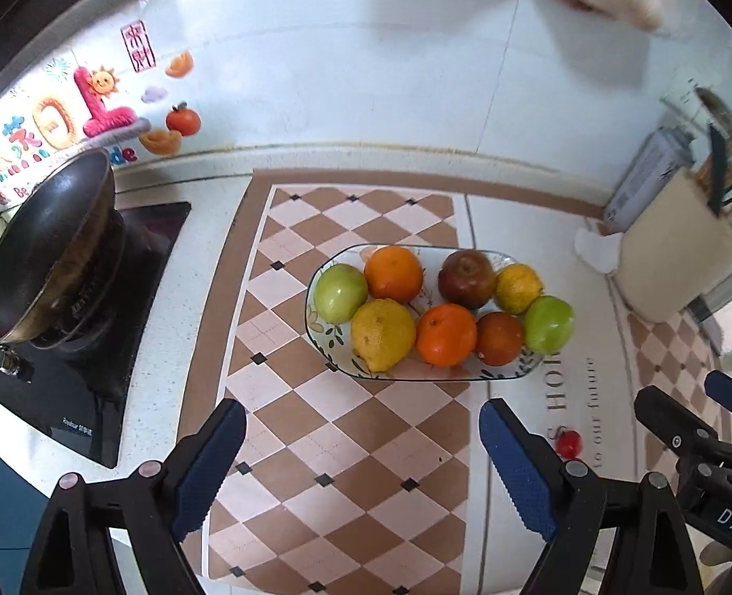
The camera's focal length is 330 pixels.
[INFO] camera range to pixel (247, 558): 23.1 cm
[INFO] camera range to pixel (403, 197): 45.0 cm
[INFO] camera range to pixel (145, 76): 29.7 cm
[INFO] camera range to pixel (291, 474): 27.9 cm
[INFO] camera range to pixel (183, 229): 42.2 cm
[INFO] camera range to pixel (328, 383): 32.5 cm
